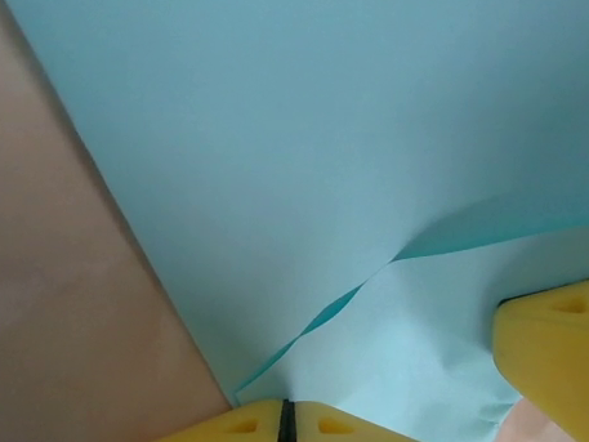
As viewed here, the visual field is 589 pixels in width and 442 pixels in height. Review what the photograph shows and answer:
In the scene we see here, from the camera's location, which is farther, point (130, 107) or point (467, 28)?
point (467, 28)

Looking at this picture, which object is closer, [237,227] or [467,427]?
[237,227]

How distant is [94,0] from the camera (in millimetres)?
63

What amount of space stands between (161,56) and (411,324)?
0.07 metres

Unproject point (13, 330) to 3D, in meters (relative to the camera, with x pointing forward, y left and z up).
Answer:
(0.065, 0.037, -0.014)

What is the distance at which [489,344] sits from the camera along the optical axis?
4.13 inches

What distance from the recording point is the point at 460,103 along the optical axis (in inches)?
3.95

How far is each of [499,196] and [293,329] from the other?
5.1 cm

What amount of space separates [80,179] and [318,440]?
0.05 metres

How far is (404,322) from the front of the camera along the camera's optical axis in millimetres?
101

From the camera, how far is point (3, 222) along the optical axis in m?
0.06

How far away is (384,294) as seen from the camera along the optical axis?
0.10m

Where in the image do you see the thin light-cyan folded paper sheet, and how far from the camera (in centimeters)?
(370, 120), 8.9 centimeters

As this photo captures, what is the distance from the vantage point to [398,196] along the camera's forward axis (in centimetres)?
9.5

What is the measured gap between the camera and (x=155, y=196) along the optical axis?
0.237 ft

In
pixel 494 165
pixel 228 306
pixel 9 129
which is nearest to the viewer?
pixel 9 129

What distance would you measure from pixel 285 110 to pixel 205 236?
2.3cm

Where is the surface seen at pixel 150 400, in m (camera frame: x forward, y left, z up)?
(0.078, 0.023, -0.028)
